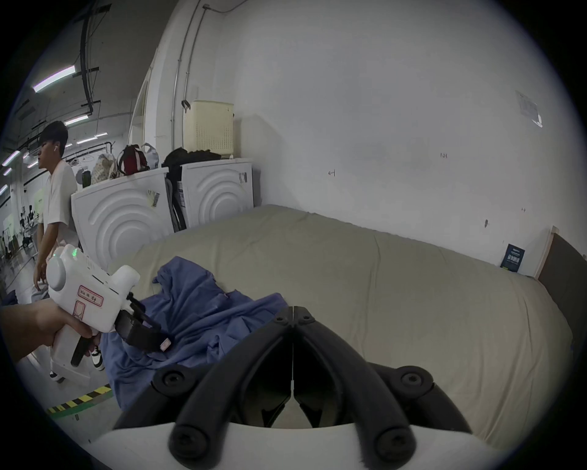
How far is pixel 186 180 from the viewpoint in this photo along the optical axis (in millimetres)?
837

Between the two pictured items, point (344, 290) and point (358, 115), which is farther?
point (358, 115)

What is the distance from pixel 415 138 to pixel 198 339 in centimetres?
115.1

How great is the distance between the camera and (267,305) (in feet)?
1.168

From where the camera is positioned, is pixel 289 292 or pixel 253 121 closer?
pixel 289 292

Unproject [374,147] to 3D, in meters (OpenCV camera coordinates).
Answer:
(0.449, -0.483, 0.818)

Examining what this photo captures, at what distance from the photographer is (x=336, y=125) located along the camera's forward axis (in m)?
0.891

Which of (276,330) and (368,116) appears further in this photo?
(368,116)

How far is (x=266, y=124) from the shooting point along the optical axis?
1177 mm

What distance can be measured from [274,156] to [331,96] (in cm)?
61.4

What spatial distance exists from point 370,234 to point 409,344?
60.8 cm

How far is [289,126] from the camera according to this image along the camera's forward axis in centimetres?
107.3

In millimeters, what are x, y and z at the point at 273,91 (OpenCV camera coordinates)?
(-155, -1108, 1030)

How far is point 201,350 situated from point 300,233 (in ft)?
1.976

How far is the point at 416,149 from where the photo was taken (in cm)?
68.2

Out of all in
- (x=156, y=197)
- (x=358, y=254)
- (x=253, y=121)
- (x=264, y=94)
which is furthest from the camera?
(x=253, y=121)

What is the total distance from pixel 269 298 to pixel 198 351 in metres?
0.191

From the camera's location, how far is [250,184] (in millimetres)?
1267

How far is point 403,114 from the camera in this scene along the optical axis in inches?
25.56

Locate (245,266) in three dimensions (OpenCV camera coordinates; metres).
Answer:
(-0.151, 0.098, 0.524)

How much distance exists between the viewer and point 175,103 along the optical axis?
45.23 inches

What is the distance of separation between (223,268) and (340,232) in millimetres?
550

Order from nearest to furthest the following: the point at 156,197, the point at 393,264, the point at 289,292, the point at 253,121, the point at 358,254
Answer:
1. the point at 289,292
2. the point at 393,264
3. the point at 358,254
4. the point at 156,197
5. the point at 253,121
